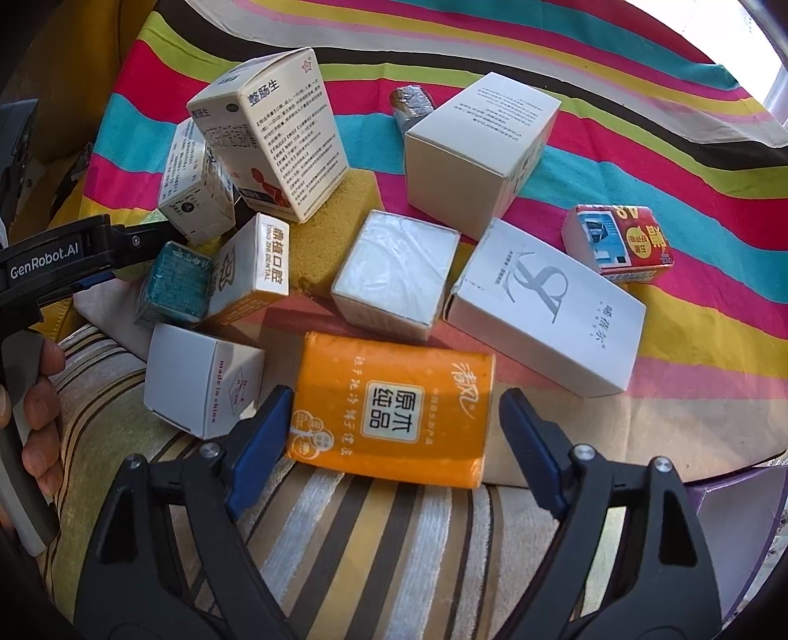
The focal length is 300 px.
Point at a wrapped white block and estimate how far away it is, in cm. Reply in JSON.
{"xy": [394, 266], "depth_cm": 11.5}
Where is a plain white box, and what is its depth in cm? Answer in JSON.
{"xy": [483, 148], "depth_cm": 11.4}
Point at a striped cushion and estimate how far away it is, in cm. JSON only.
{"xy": [370, 532], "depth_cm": 8.7}
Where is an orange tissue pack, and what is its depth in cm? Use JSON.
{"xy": [394, 414], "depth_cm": 9.9}
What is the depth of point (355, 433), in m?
0.098
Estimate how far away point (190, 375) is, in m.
0.092
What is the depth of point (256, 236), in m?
0.097
